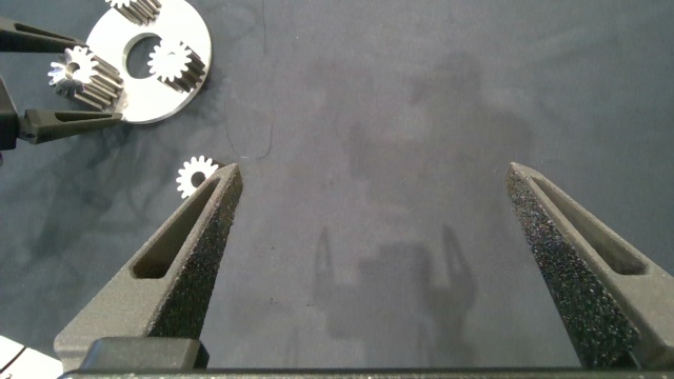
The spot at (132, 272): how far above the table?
approx. 223mm

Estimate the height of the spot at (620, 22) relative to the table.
approx. 0mm

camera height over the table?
approx. 296mm

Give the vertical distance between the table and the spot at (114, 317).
approx. 232mm

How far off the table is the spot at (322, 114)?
approx. 0mm

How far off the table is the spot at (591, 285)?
approx. 206mm

